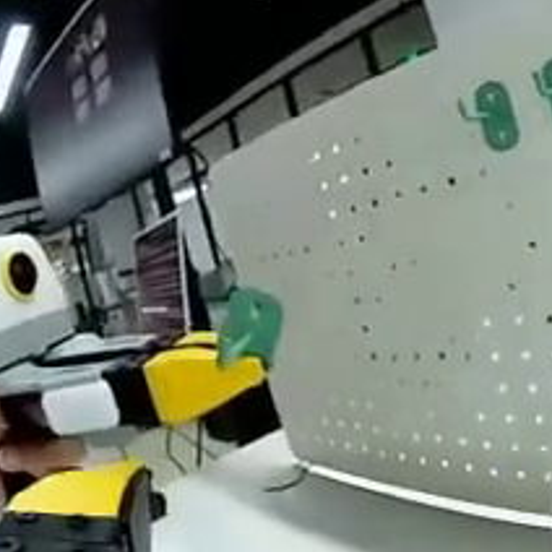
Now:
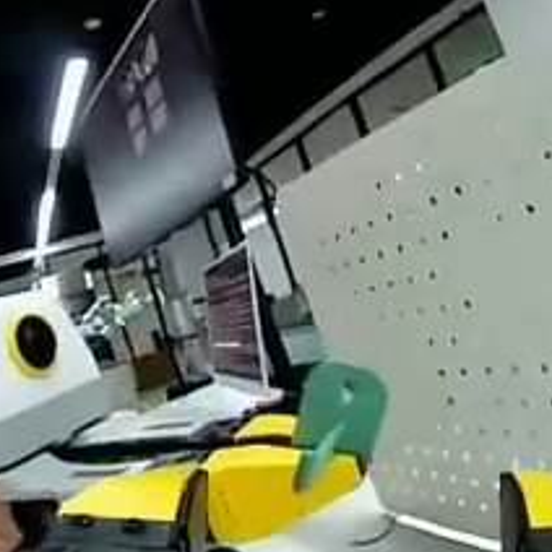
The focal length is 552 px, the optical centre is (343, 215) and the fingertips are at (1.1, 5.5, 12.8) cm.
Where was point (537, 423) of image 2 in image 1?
[448, 375]
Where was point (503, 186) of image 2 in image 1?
[418, 165]
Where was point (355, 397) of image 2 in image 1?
[261, 314]
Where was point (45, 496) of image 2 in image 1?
[30, 389]
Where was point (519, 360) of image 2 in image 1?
[429, 317]
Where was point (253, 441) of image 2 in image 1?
[186, 346]
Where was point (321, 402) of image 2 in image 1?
[236, 316]
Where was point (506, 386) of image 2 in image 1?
[418, 341]
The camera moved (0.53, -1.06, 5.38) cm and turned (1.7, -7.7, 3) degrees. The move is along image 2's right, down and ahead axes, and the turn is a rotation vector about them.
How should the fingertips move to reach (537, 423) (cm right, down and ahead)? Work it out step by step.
Match in image 1: (448, 375)
Lens distortion: too large to triangulate
Depth by eye ≈ 34.8 cm
Right of the camera ≈ 13.5 cm
Down from the camera ≈ 14.4 cm
From the fingertips = (right, down, depth) − fingertips = (13.5, 14.4, 34.8) − (1.1, 5.5, 12.8) = (12.4, 8.9, 22.0) cm
If I closed now, would that point be between the fingertips? no
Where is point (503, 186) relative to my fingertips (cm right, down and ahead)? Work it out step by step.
Match in image 1: (418, 165)
Lens distortion: too large to triangulate
Depth by eye ≈ 33.4 cm
Right of the camera ≈ 10.0 cm
Down from the camera ≈ -1.8 cm
From the fingertips = (right, down, depth) − fingertips = (10.0, -1.8, 33.4) − (1.1, 5.5, 12.8) = (8.9, -7.3, 20.6) cm
If I closed now, would that point be between the fingertips? no
